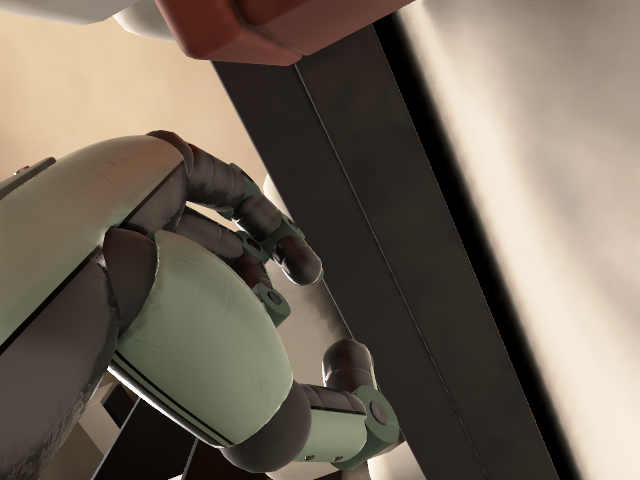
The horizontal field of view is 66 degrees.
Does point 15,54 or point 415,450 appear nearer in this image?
point 415,450

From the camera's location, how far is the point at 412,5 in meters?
0.186

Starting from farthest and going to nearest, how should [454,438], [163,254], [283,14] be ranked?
[454,438]
[163,254]
[283,14]

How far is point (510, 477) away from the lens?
0.306 meters

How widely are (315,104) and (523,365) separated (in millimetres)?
232

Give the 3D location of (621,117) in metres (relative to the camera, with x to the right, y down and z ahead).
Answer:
(0.046, -0.019, 0.076)

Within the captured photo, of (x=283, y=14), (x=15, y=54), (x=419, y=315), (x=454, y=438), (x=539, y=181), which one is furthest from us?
(x=15, y=54)

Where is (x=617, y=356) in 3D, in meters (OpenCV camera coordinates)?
(0.078, 0.030, 0.130)

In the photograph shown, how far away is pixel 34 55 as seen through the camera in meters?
2.414

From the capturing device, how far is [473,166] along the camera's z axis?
0.207 metres

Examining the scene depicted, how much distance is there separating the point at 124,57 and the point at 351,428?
2660 millimetres

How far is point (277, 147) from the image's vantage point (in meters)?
0.243

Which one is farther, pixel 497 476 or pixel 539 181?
pixel 497 476

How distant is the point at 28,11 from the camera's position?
0.275 m

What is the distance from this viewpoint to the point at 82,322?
0.209 feet

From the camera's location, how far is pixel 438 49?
0.578 feet

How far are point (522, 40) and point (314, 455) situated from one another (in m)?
0.093

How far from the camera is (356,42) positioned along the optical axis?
22.7 cm

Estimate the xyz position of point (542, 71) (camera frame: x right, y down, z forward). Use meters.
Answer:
(0.044, -0.033, 0.097)

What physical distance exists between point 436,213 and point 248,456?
18.6cm

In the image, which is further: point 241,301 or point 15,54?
point 15,54

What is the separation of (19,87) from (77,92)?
11.33 inches

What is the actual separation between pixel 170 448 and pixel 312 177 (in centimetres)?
252.7
